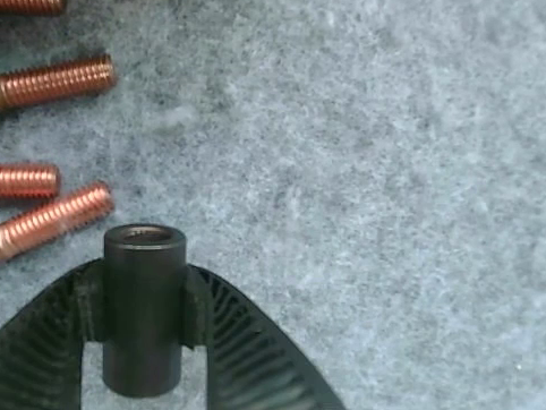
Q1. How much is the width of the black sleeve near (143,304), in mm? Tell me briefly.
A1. Probably around 17 mm.

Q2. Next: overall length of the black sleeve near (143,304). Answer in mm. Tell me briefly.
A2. I'd guess 39 mm.

